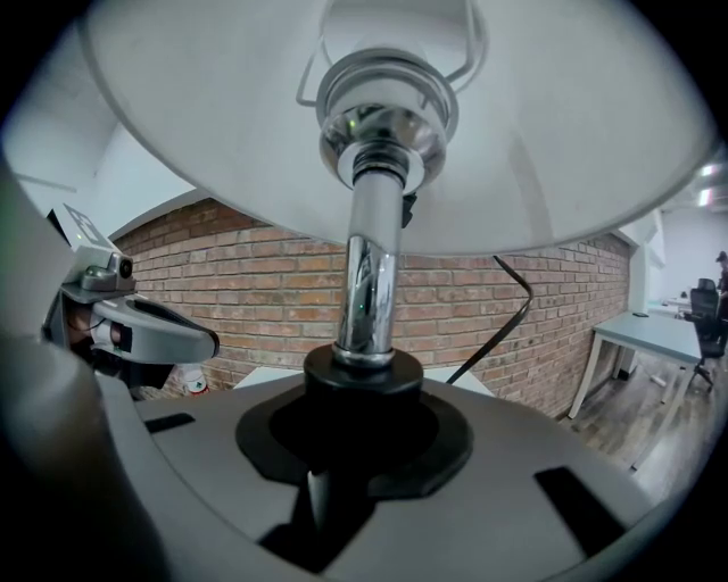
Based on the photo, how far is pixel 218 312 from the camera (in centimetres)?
58.2

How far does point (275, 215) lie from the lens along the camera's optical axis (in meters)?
0.13

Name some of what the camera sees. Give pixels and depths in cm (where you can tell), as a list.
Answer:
- chrome stem [369, 283]
- brick wall [228, 273]: 57.2 cm
- black collar [364, 381]
- shade [546, 136]
- black cord [501, 334]

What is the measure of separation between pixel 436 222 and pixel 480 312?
0.61 metres

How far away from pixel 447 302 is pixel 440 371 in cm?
25.2

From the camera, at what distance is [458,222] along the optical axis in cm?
11.8

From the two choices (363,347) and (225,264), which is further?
(225,264)

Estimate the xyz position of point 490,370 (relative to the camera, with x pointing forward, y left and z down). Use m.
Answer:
(0.590, -0.548, 0.350)

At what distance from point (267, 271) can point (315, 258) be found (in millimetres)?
186

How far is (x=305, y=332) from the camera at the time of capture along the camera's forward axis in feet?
1.92

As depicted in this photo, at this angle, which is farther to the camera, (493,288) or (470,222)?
(493,288)

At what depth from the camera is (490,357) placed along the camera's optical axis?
0.59 m

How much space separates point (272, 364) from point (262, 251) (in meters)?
0.43

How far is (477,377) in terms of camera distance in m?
0.59

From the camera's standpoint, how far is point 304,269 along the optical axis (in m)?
0.57

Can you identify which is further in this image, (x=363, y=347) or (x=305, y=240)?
(x=305, y=240)

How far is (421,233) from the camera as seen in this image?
0.441ft

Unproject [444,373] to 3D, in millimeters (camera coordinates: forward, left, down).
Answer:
(541, -292, 305)
